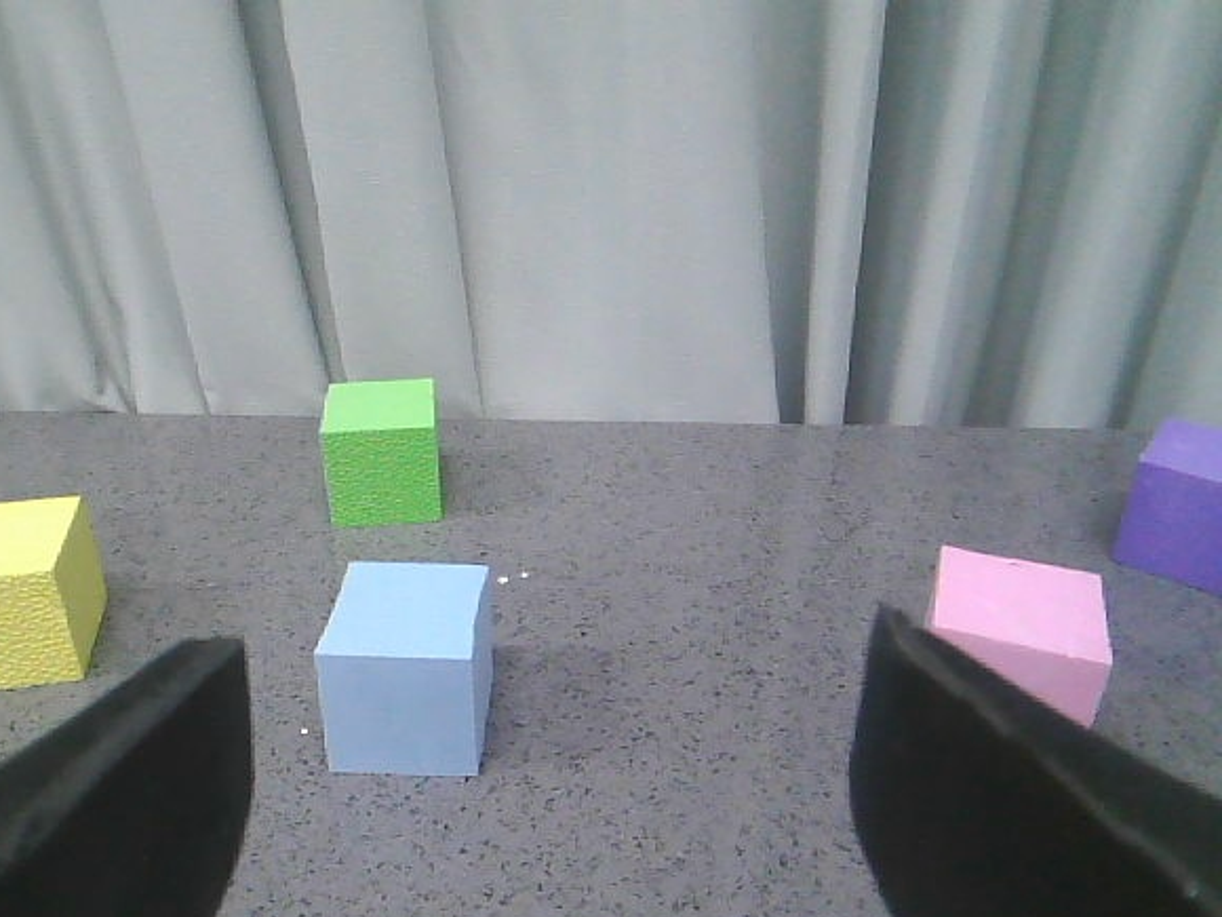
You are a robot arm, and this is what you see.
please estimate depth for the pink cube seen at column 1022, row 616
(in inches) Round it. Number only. 16
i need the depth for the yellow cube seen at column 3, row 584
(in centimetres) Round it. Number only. 43
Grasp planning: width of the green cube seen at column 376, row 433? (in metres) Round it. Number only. 0.06
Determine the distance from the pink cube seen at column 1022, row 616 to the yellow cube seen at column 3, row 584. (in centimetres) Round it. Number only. 41
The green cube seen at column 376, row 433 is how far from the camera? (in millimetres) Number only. 546
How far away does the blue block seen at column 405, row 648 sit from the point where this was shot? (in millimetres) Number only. 386
